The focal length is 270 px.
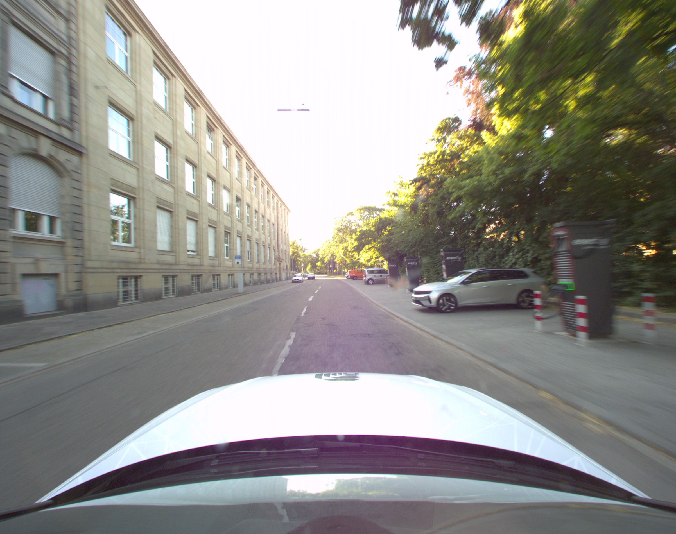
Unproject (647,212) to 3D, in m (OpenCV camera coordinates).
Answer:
(8.78, -1.52, 7.91)

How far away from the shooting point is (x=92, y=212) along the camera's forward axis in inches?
462

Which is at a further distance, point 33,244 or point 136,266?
point 136,266

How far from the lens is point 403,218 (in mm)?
28080

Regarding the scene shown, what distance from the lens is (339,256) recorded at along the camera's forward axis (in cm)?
7362

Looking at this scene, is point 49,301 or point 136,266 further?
point 136,266

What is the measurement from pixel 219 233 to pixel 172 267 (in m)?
7.99

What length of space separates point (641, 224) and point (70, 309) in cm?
2004

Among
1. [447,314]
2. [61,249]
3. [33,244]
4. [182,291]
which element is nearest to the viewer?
[447,314]

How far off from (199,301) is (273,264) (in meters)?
29.6

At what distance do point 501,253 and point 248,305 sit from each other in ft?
44.4

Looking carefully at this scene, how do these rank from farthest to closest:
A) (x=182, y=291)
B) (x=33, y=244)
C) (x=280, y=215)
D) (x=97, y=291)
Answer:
(x=280, y=215) → (x=182, y=291) → (x=97, y=291) → (x=33, y=244)

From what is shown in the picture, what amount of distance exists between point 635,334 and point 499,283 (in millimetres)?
3901

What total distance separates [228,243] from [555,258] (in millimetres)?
26972

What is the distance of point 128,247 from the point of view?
1421 centimetres

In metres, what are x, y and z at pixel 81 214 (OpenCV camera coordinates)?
(-10.81, -2.20, 11.33)

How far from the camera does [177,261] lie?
18.1 metres

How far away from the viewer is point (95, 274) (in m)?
11.7

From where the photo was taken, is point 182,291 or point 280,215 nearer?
point 182,291

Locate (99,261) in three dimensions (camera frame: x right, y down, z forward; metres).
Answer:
(-10.66, -0.25, 11.99)

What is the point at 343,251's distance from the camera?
221 ft

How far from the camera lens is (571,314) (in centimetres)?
562

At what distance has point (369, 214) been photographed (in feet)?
215
